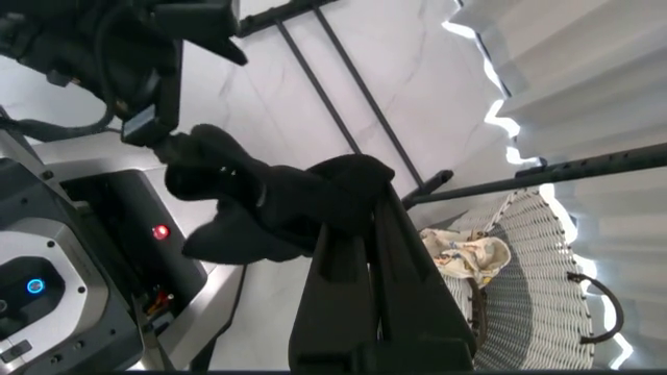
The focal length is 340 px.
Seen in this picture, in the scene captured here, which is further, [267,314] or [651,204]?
[651,204]

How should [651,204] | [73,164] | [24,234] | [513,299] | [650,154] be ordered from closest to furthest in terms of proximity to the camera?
[24,234], [650,154], [73,164], [513,299], [651,204]

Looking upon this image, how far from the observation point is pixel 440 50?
4.149ft

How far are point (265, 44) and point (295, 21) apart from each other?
0.135 metres

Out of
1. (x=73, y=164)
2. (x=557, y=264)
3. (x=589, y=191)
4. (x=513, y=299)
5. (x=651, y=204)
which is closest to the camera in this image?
(x=73, y=164)

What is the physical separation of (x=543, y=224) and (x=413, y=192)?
0.434 m

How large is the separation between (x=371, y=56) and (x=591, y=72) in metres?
0.686

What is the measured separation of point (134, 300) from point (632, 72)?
51.94 inches

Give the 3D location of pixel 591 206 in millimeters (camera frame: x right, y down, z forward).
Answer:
(983, 66, 1256)

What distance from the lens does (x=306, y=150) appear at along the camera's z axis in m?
1.030

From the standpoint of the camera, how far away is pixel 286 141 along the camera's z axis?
1.010m

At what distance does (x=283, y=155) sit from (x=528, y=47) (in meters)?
0.951

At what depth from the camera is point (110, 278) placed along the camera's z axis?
0.402m

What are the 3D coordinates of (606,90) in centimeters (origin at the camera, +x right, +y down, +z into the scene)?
(84.3, -30.4, 101.9)

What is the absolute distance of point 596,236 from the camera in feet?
4.225

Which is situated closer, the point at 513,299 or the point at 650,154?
the point at 650,154

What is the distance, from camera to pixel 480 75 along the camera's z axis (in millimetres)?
1320

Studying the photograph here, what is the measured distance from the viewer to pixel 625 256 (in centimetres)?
122.1

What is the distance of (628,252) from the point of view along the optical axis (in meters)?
1.194

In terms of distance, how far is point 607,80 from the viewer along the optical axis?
100.6cm

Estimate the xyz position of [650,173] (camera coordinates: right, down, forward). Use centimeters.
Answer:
(99.4, -4.9, 103.2)

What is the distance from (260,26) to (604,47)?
3.409 ft

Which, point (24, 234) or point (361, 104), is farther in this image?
point (361, 104)
